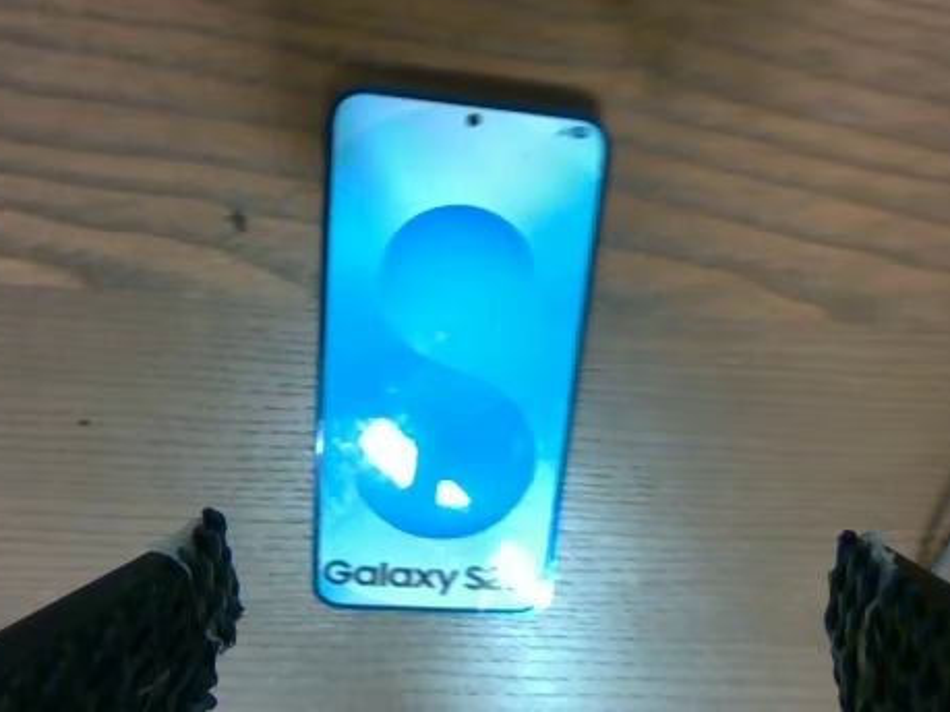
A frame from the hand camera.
Q1. How broad is the phone, in centimeters?
A1. 7.3 centimeters

Q2. What's the real length of the phone, longest dimension, in centimeters?
A2. 15.3 centimeters

